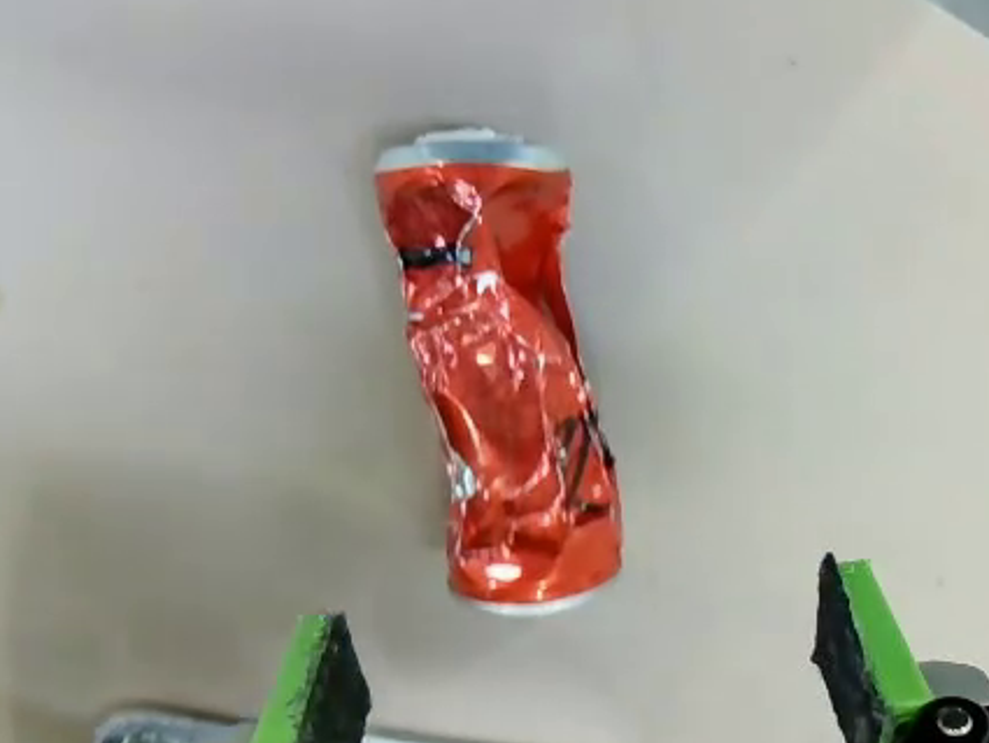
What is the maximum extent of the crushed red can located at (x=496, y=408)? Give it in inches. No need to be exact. The longest visible dimension of the crushed red can located at (x=496, y=408) is 5 inches.
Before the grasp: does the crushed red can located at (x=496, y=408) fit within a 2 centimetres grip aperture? No.
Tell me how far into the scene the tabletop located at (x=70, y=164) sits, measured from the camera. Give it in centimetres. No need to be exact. The tabletop located at (x=70, y=164) is at a depth of 22 centimetres.
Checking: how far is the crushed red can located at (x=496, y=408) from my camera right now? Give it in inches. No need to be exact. Relative to the camera, the crushed red can located at (x=496, y=408) sits at a depth of 9 inches.
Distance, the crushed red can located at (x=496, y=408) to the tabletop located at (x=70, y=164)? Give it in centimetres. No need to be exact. The 3D distance between the crushed red can located at (x=496, y=408) and the tabletop located at (x=70, y=164) comes to 14 centimetres.
